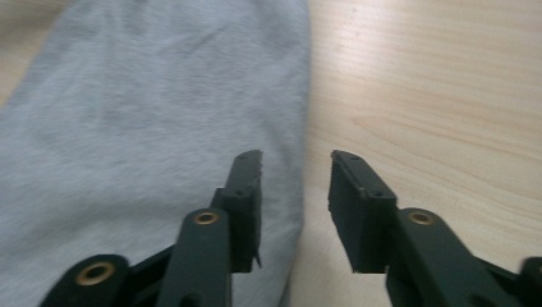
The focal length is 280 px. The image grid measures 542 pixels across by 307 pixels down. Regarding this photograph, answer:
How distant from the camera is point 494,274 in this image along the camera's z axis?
6.3cm

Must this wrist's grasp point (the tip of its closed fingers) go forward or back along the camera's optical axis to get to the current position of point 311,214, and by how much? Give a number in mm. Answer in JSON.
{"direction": "forward", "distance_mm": 36}

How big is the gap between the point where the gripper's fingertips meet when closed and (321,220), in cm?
4.8

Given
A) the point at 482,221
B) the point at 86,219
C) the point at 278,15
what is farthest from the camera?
the point at 278,15

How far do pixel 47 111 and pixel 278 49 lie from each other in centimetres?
17.8

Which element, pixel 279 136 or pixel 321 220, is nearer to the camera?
pixel 321 220

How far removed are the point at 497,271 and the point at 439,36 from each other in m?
0.201

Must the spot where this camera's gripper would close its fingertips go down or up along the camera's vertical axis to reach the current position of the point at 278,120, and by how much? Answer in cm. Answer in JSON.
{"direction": "up", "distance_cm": 2.8}

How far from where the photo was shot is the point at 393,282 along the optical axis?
7.1cm

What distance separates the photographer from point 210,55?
0.220m

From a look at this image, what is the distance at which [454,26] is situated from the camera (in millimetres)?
213

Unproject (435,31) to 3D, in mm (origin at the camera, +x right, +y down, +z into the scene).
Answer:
(127, -94, 212)

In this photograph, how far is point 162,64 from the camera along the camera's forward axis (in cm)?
21.9

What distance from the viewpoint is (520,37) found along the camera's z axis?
201 mm

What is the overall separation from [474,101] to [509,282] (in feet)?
0.496

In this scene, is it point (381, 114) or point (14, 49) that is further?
point (14, 49)

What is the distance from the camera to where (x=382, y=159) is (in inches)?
6.32

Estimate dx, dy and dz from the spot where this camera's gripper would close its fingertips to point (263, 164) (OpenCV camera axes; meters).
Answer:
(-0.013, 0.000, 0.054)

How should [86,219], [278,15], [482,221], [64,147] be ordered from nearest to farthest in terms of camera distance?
[482,221]
[86,219]
[64,147]
[278,15]

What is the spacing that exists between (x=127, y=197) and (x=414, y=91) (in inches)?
7.62

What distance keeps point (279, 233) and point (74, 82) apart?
200mm

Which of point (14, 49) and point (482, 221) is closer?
point (482, 221)

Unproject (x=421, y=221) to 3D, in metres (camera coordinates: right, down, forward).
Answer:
(0.037, 0.017, 0.068)

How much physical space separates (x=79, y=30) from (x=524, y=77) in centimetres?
35.4

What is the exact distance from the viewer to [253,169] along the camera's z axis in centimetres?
8.9

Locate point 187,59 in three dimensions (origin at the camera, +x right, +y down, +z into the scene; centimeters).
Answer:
(-6.6, -7.4, 22.0)

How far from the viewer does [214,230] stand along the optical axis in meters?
0.066
